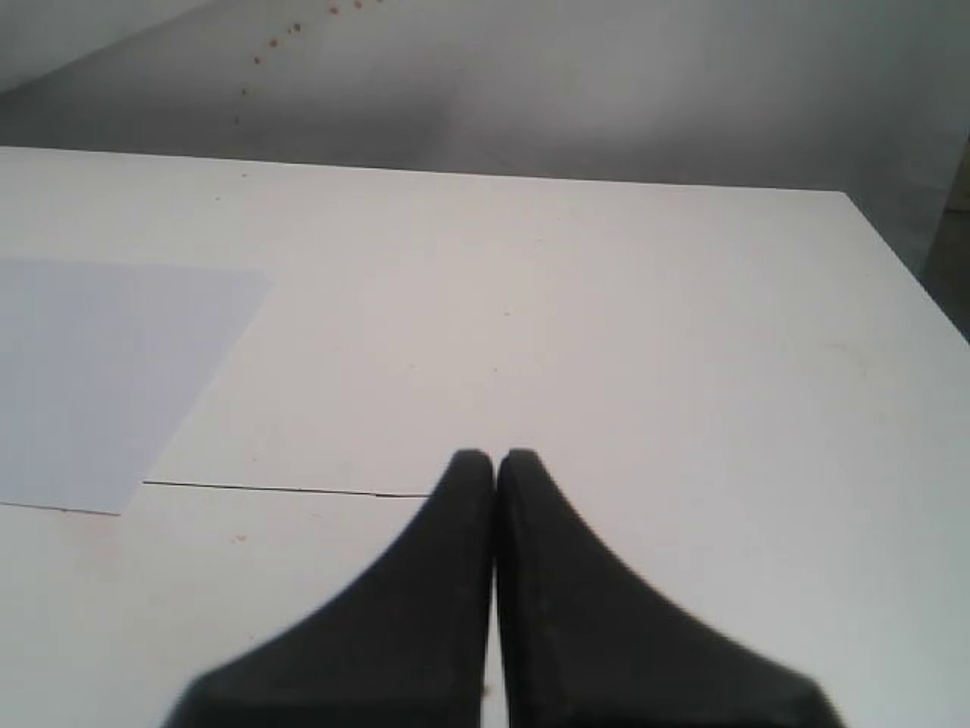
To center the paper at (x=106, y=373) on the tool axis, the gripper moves 0.206m left and 0.092m down.
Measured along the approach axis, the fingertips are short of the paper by 0.283m.
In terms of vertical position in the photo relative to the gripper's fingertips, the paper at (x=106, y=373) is further up.
